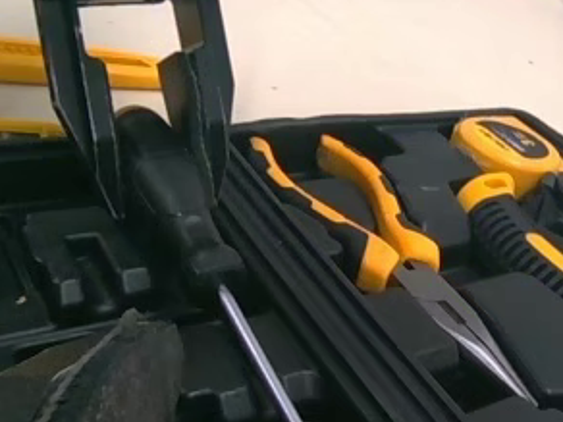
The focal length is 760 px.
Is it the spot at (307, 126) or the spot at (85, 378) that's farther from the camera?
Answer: The spot at (307, 126).
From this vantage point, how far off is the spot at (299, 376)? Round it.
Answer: 22 centimeters.
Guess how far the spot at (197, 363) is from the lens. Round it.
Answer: 22 centimeters.
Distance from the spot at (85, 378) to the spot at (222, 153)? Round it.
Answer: 20 centimeters.
